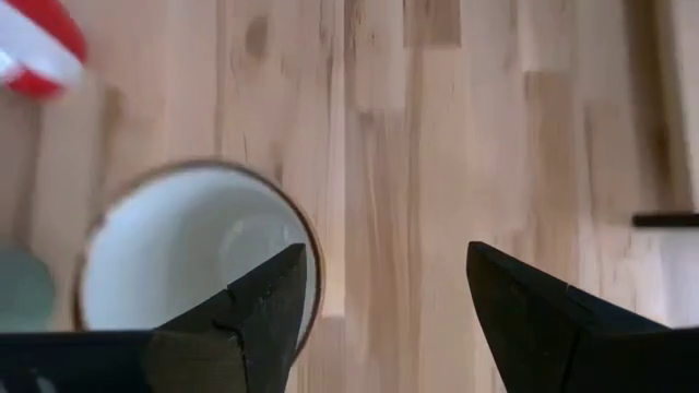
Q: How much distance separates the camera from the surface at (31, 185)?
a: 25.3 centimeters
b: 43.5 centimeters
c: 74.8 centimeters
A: a
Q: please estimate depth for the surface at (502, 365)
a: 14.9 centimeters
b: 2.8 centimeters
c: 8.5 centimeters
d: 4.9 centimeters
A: c
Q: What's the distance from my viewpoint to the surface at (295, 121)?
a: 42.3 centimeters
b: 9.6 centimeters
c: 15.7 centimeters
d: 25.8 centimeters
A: d
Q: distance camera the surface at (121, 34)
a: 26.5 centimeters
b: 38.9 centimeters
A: a
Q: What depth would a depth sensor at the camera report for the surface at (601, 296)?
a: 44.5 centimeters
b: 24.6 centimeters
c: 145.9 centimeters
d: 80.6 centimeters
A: b
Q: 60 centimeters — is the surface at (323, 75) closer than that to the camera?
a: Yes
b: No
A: a
